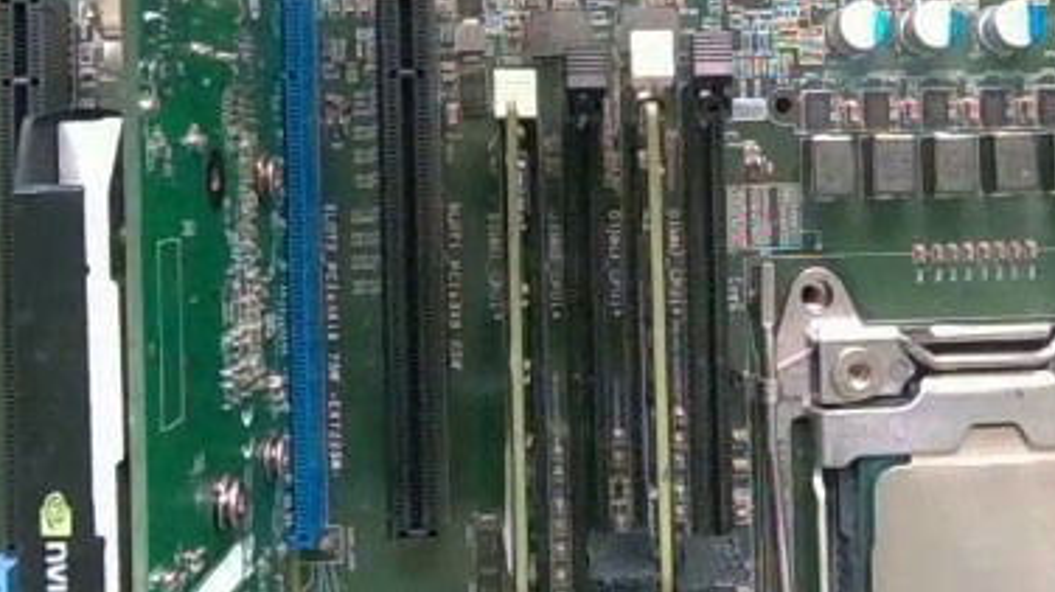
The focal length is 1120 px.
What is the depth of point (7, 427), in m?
0.184
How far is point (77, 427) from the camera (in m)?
0.116
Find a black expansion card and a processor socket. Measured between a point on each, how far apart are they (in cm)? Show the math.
Black expansion card: pixel (65, 455), depth ~ 11.6 cm
Processor socket: pixel (1005, 540), depth ~ 18.3 cm
Difference in the image plane ~ 12.8 cm
Depth difference = 18.3 - 11.6 = 6.7 cm
Straight-line distance = sqrt(difference in the image plane**2 + depth difference**2) = sqrt(12.8**2 + 6.7**2) = 14.4 cm
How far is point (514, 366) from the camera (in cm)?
18.0
